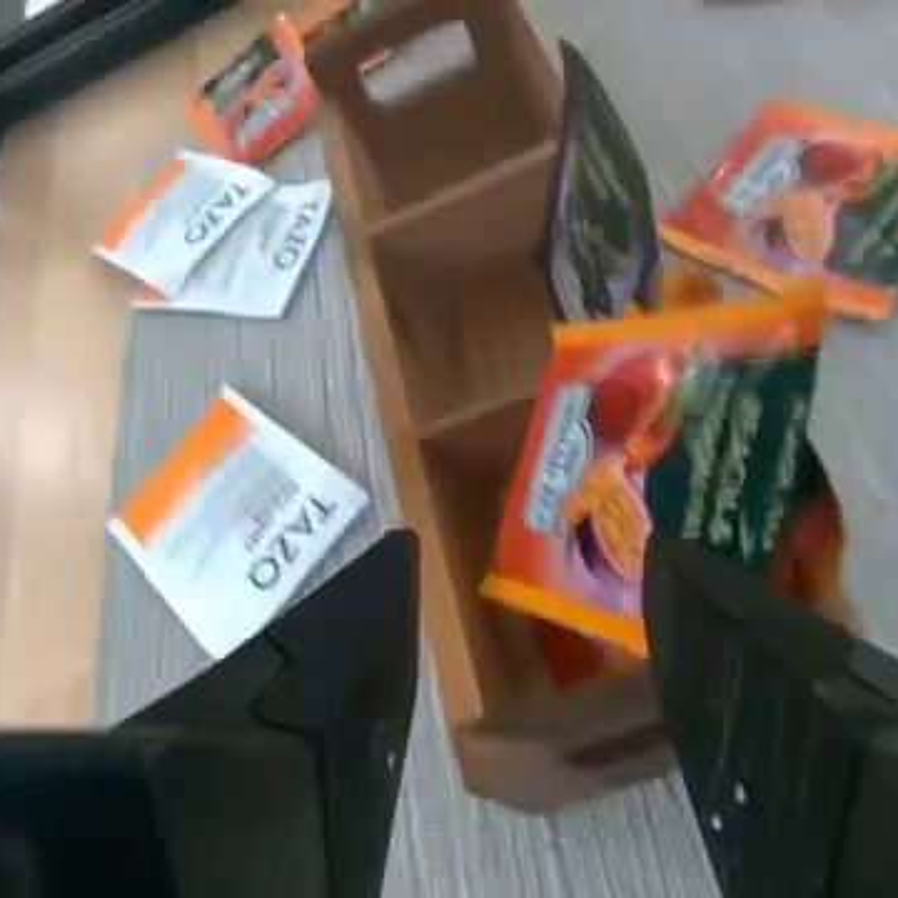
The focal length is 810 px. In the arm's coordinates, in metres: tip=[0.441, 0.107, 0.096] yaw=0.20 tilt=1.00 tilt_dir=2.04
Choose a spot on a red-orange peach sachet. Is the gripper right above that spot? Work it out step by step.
Red-orange peach sachet: at (667, 475)
Where the gripper would land: (607, 671)
Error right in the image: about 0.015 m
Error up in the image: about 0.031 m
Image right, in the arm's axes = (cos(yaw), sin(yaw)) = (cos(0.20), sin(0.20)) = (0.980, 0.199)
Image up, in the arm's axes = (-sin(yaw), cos(yaw)) = (-0.199, 0.980)
Move = error right * image right + error up * image up = 0.015 * (0.980, 0.199) + 0.031 * (-0.199, 0.980) = (0.009, 0.033) m
New position = tip + move = (0.441, 0.107) + (0.009, 0.033) = (0.450, 0.140) m
Length of the move = sqrt(0.009^2 + 0.033^2) = 0.034 m
Lined up (within 0.02 m)? 0.034 >= 0.02, so no
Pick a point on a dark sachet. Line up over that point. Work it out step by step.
Dark sachet: at (597, 173)
Where the gripper would land: (607, 671)
Error right in the image: about 0.010 m
Error up in the image: about 0.116 m
Image right, in the arm's axes = (cos(yaw), sin(yaw)) = (cos(0.20), sin(0.20)) = (0.980, 0.199)
Image up, in the arm's axes = (-sin(yaw), cos(yaw)) = (-0.199, 0.980)
Move = error right * image right + error up * image up = 0.010 * (0.980, 0.199) + 0.116 * (-0.199, 0.980) = (-0.013, 0.116) m
New position = tip + move = (0.441, 0.107) + (-0.013, 0.116) = (0.428, 0.223) m
Length of the move = sqrt((-0.013)^2 + 0.116^2) = 0.117 m
Lined up to begin with (within 0.02 m)? 0.117 >= 0.02, so no
